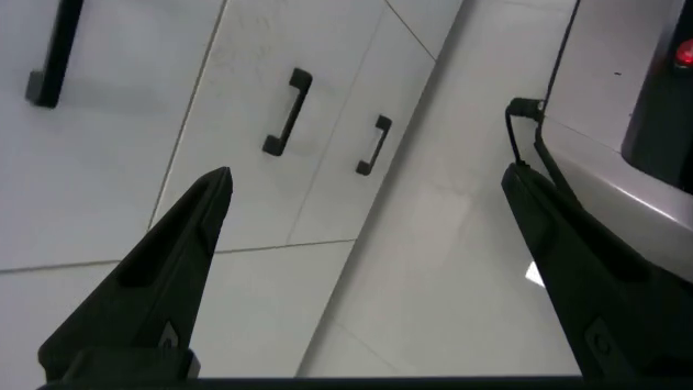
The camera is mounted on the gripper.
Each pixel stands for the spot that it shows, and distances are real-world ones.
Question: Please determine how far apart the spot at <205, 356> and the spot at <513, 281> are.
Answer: The distance is about 503 mm.

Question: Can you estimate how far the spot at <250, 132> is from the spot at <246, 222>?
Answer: Looks like 105 mm.

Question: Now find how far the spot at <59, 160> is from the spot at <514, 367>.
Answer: ~686 mm

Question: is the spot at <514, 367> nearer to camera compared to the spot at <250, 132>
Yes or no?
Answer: no

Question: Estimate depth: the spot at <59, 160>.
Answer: Estimated at 254 mm.

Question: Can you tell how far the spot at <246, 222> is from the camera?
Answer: Looks like 404 mm.

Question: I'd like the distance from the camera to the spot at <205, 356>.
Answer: The spot at <205, 356> sits about 453 mm away.

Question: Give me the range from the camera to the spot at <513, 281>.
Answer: Roughly 617 mm from the viewpoint.

